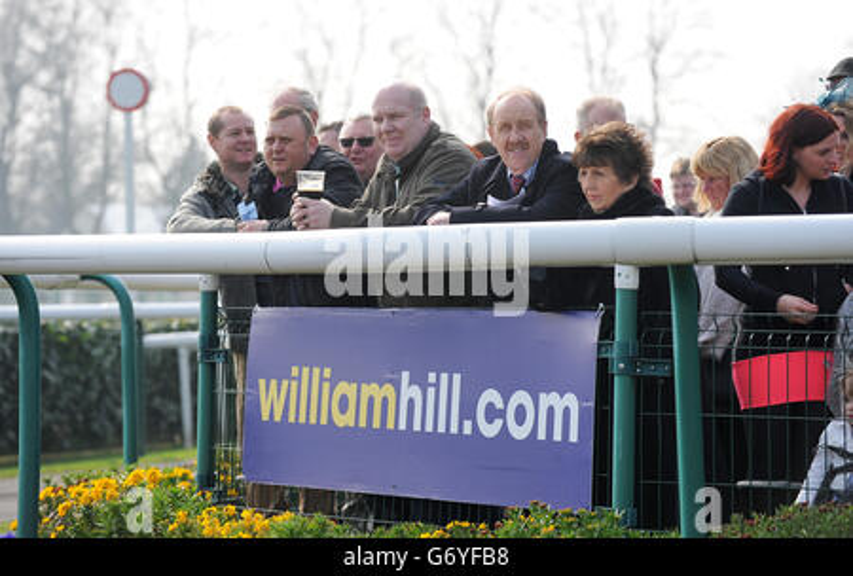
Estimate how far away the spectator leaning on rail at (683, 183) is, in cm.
1396.9
